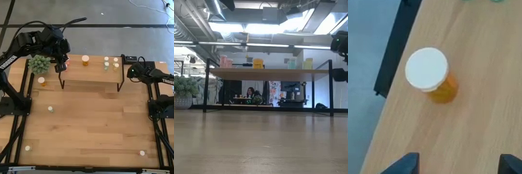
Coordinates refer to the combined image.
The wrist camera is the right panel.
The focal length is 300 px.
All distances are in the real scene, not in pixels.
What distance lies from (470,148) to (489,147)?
0.070 ft

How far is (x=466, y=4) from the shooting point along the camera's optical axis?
39.3cm

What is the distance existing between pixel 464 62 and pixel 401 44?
0.686m

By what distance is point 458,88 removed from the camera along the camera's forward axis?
35.5cm

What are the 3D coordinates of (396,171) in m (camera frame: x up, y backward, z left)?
(-0.025, -0.083, 0.011)

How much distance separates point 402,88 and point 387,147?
75mm

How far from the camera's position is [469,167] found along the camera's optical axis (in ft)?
1.047

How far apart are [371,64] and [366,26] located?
22.7cm

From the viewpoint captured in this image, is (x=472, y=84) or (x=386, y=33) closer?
(x=472, y=84)

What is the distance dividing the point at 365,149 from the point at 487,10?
1.096m

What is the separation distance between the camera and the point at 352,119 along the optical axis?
141.2 cm

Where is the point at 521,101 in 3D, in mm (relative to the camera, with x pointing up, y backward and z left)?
(-17, -331, -97)

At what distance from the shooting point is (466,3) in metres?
0.394

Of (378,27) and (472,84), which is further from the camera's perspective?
(378,27)

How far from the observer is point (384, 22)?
5.143ft

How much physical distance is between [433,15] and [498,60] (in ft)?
0.359

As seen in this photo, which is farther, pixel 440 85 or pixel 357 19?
pixel 357 19

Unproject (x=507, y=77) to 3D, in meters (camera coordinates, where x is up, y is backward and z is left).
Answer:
(0.010, -0.345, -0.083)

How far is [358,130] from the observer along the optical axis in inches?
54.37

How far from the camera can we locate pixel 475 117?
0.338 m

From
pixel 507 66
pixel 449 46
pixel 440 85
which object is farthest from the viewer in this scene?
pixel 449 46

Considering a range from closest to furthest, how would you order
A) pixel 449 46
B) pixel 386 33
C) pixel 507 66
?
pixel 507 66, pixel 449 46, pixel 386 33

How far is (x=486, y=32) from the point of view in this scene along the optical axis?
1.222ft
